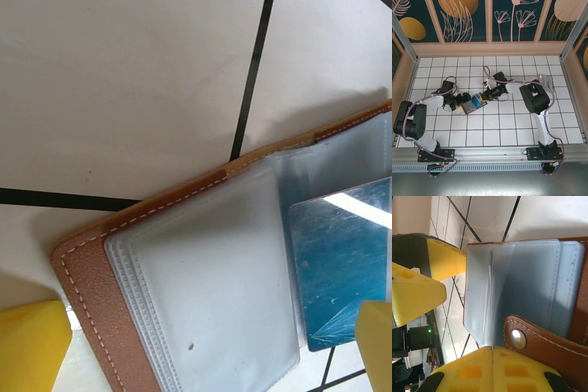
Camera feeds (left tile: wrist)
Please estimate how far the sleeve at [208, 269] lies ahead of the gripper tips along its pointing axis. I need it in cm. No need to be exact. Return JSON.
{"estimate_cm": 2}
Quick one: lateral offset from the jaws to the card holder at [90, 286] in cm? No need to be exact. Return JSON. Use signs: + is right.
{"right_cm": -3}
